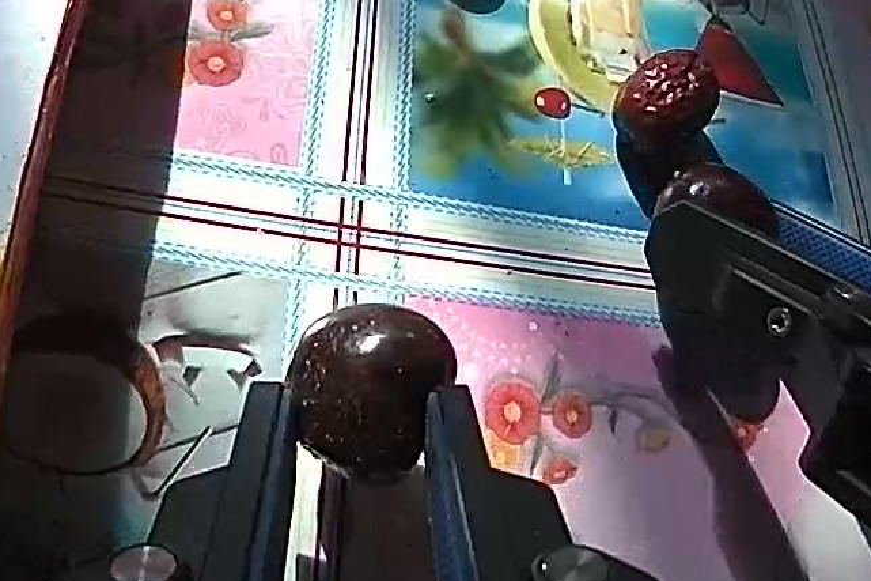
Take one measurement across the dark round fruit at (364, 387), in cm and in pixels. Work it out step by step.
Real size ≈ 2.6 cm
Opposite edges: (330, 463), (401, 307)
Apparent size = √((401 − 330)² + (463 − 307)²) = 171 px
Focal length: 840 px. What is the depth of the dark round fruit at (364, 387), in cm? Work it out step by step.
Depth = focal length × real size / apparent size = 840 × 2.6 / 171 = 12.8 cm
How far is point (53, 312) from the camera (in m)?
0.143
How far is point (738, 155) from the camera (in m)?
0.201
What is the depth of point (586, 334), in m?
0.167
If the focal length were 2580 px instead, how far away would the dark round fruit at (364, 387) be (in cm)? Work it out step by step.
Depth = focal length × real size / apparent size = 2580 × 2.6 / 171 = 39.2 cm
